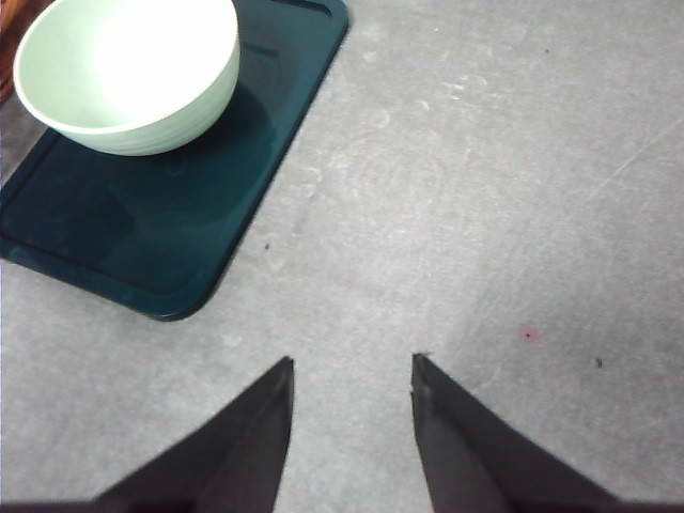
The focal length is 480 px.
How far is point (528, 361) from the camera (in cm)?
25.7
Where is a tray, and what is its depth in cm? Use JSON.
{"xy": [143, 232], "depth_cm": 30.0}
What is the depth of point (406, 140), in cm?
31.9
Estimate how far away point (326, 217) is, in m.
0.300
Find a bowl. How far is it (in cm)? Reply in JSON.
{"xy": [129, 77], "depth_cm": 33.0}
